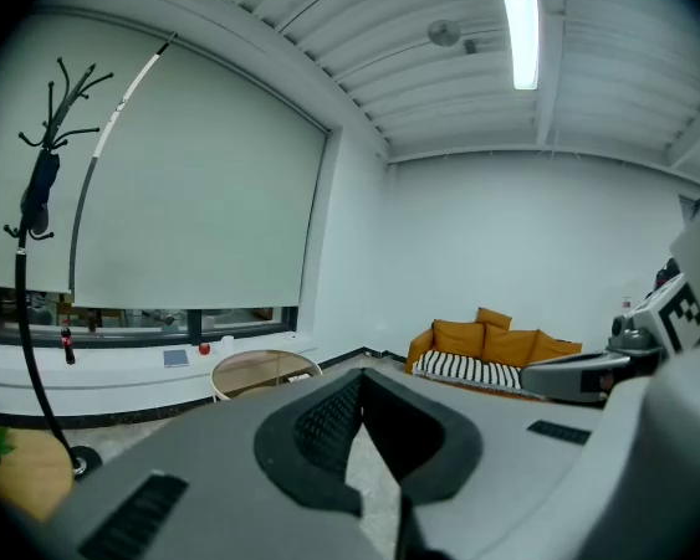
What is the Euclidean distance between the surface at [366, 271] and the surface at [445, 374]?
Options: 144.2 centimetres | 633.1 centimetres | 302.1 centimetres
144.2 centimetres

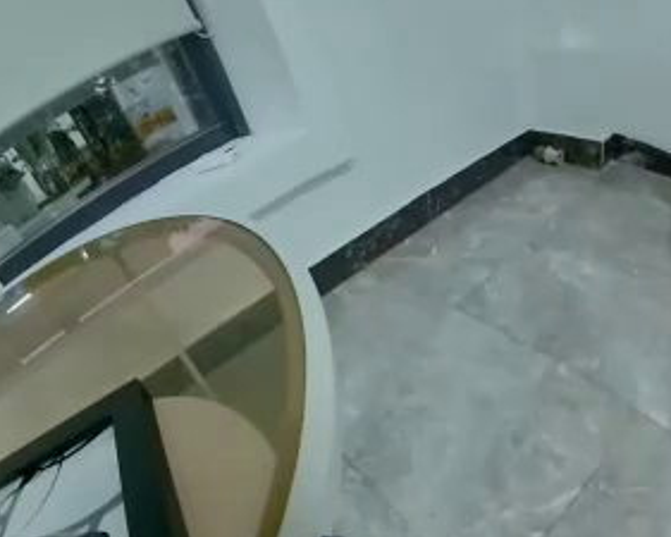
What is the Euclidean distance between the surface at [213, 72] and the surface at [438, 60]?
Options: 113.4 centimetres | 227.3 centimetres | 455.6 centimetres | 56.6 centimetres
56.6 centimetres

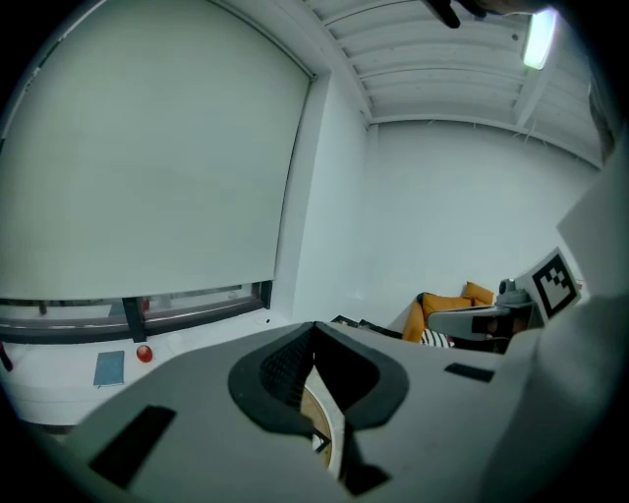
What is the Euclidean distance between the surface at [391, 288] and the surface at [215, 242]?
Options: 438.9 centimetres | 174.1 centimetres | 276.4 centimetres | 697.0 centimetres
174.1 centimetres

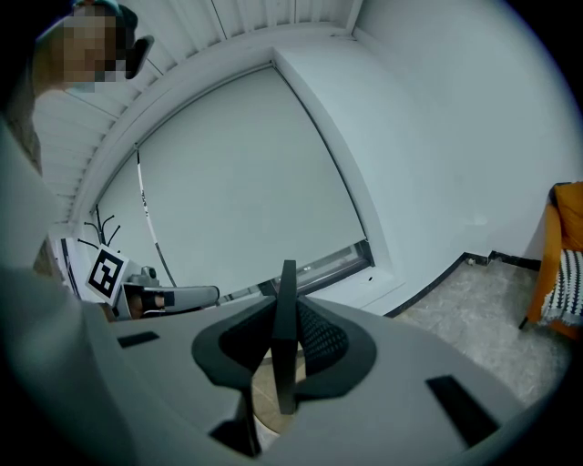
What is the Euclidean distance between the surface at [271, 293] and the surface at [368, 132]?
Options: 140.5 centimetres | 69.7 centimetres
140.5 centimetres

